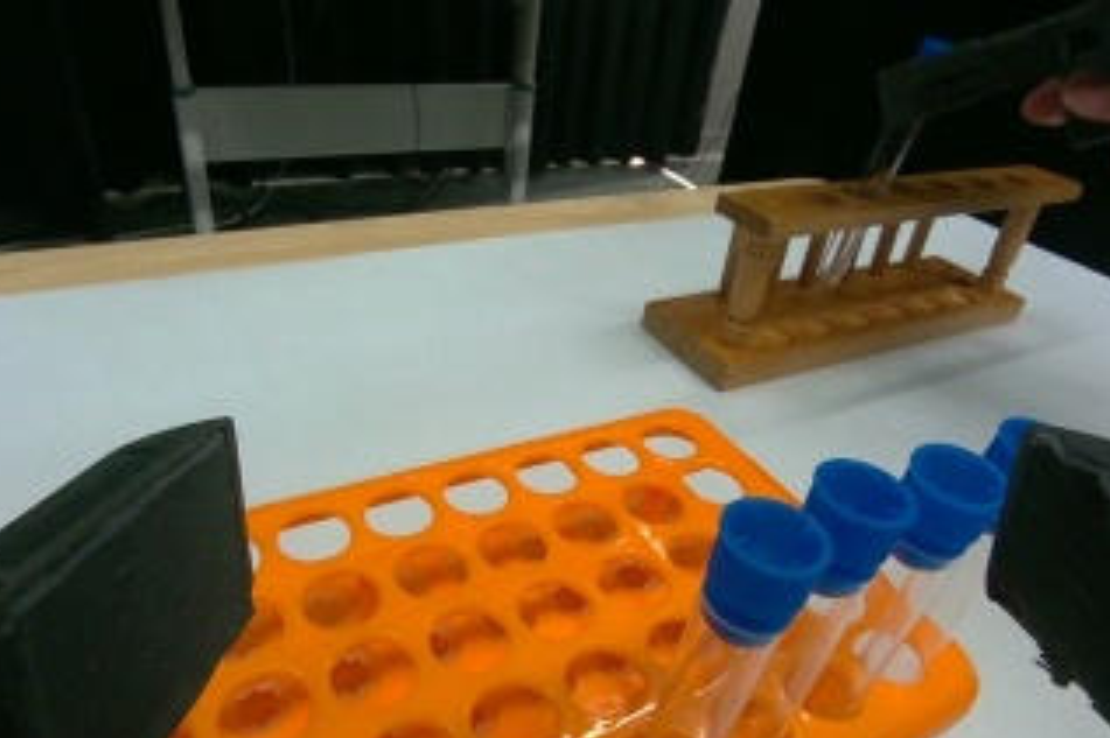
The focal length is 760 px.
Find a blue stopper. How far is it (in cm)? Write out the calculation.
Position in the image: (957, 480)
Edges: (947, 564), (957, 449)
Apparent size = √((957 - 947)² + (564 - 449)²) = 115 px
Real size ≈ 2.0 cm
Depth = focal length · real size / apparent size = 760 · 2.0 / 115 = 13.2 cm
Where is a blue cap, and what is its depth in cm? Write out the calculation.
Position in the image: (859, 501)
Edges: (809, 499), (884, 555)
Apparent size = √((884 - 809)² + (555 - 499)²) = 94 px
Real size ≈ 1.4 cm
Depth = focal length · real size / apparent size = 760 · 1.4 / 94 = 11.3 cm
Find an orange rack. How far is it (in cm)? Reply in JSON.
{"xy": [425, 708], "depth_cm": 15.5}
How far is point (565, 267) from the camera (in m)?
0.457
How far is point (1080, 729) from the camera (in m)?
0.229
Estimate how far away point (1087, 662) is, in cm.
7.3
